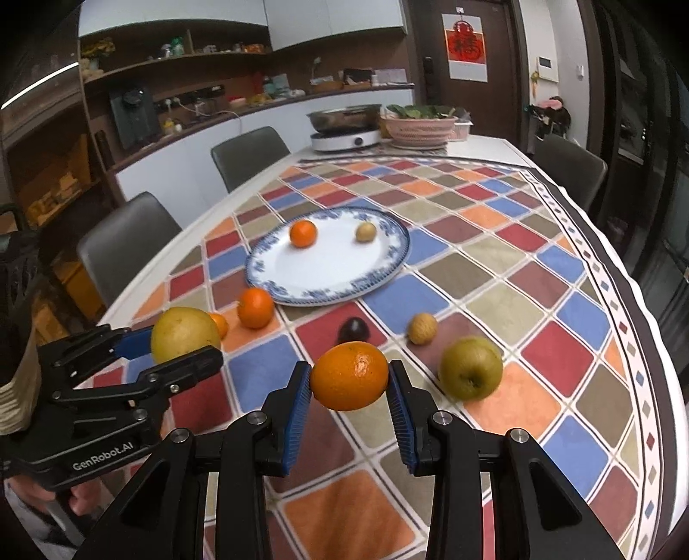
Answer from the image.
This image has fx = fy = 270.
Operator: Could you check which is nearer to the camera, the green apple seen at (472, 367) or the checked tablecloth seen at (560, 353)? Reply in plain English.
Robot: Between the green apple seen at (472, 367) and the checked tablecloth seen at (560, 353), the one closer to the camera is the green apple.
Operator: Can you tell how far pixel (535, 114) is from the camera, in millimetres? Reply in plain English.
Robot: The estimated depth of pixel (535, 114) from the camera is 1263 millimeters.
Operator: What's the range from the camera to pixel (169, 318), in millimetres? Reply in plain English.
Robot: Pixel (169, 318) appears at a camera distance of 136 millimeters.
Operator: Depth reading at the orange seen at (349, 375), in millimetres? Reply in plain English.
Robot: The camera is separated from the orange seen at (349, 375) by 101 millimeters.
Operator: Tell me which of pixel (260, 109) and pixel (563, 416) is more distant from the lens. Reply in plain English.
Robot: Between pixel (260, 109) and pixel (563, 416), the greater distance from the camera belongs to pixel (260, 109).
